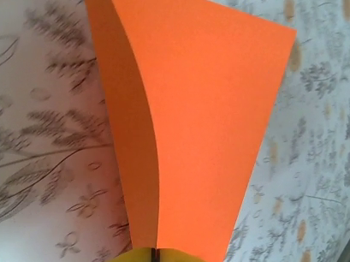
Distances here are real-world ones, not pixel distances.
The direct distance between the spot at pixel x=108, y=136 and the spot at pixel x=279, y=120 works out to 17.6 cm.
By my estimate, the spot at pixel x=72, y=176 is 12.9 cm from the camera.
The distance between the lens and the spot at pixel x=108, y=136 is 14.2 cm.
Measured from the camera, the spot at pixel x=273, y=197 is 27.4 cm away.
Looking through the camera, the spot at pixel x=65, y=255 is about 12.7 cm away.
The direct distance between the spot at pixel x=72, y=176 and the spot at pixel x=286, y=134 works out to 20.9 cm.
